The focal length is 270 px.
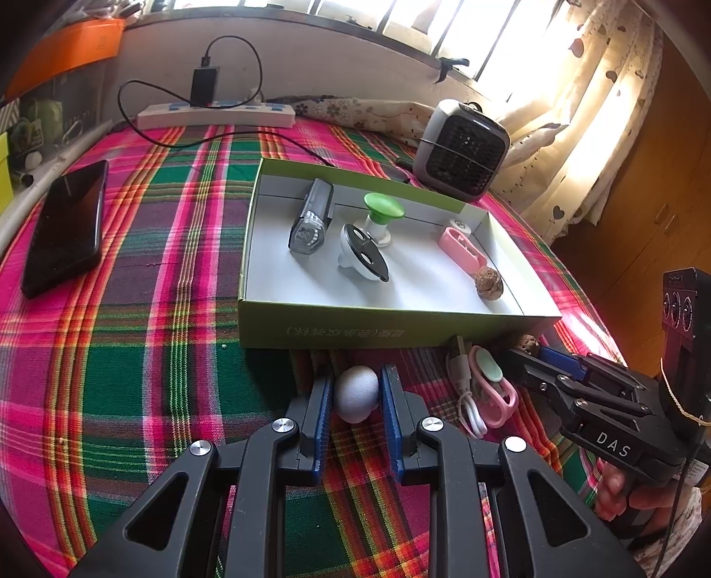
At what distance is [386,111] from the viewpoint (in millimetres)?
423

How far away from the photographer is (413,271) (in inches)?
8.08

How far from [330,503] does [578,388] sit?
0.14 metres

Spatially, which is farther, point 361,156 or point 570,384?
point 361,156

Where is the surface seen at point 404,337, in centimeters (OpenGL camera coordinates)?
(2.6, -1.8, -14.2)

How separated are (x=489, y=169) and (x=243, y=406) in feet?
1.27

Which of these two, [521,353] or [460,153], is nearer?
[521,353]

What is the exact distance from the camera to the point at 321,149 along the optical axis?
0.32 meters

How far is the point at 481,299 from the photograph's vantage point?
214 millimetres

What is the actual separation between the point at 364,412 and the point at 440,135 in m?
0.34

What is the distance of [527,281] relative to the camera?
0.22 metres

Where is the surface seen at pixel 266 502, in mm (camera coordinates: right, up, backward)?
(-20, -45, -48)

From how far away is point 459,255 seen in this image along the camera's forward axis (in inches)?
9.08

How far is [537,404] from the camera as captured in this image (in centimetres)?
16.2

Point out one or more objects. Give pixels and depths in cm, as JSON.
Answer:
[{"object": "grey egg-shaped ball", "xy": [356, 394], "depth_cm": 10.7}, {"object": "bike light", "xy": [311, 218], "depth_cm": 16.0}, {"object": "green-topped knob", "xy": [382, 218], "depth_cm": 19.4}, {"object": "pink clip", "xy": [462, 249], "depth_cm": 22.6}, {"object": "walnut", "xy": [489, 282], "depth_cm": 20.0}, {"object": "black-and-white disc", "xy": [365, 258], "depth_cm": 16.3}]

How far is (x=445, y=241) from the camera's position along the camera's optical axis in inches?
9.34

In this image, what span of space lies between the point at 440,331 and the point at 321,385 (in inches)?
2.90

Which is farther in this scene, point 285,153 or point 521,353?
point 285,153
